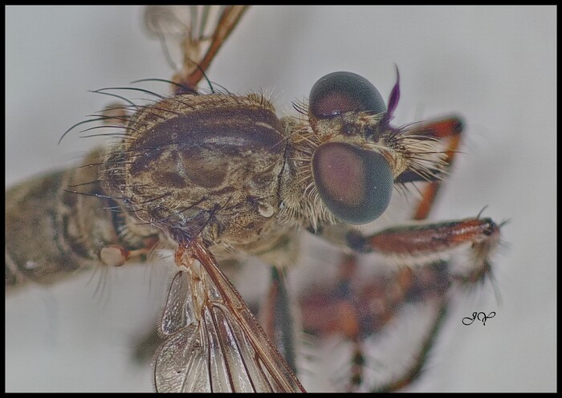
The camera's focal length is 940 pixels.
distance camera to the spot at (477, 122) ... 2.8 cm
estimated depth of the robber fly located at (254, 211) ... 2.1 cm
the spot at (295, 177) z distance from camera ... 2.1 cm
the spot at (185, 193) distance from lens ... 2.0 cm
the spot at (375, 330) depth (from camera) ... 2.5 cm
